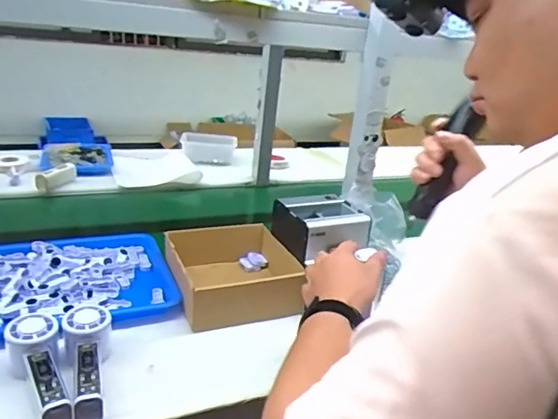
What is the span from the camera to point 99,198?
1216 millimetres

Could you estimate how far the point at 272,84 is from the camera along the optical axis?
1.165 metres

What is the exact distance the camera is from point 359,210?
843 mm

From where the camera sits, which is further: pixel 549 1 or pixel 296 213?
pixel 296 213

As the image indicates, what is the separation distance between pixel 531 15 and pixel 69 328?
1.966 feet

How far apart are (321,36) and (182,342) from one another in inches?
22.33

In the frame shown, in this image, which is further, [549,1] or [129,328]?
[129,328]

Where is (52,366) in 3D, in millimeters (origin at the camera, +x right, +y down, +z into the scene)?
(-263, 181, 567)

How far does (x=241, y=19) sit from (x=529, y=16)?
1.665 feet

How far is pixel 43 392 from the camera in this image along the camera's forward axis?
529 mm

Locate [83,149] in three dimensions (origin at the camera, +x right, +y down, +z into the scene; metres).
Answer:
(-0.583, -0.180, 1.438)

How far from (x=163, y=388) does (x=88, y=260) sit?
30.5 centimetres

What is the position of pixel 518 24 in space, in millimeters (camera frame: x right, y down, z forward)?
(193, -149, 385)

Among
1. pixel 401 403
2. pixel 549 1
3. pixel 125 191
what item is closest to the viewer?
pixel 401 403

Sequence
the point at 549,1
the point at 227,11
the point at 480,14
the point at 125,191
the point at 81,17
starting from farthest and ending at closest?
1. the point at 125,191
2. the point at 227,11
3. the point at 81,17
4. the point at 480,14
5. the point at 549,1

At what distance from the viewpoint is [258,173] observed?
136.7 centimetres

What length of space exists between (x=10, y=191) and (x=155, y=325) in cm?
67.2

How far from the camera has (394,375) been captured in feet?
0.944

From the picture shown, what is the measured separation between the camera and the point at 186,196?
1.313 metres

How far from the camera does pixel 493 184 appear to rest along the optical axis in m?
0.296

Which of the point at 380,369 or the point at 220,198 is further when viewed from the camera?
the point at 220,198

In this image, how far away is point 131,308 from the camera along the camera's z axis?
0.719 metres

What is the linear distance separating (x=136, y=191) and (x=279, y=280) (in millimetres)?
647
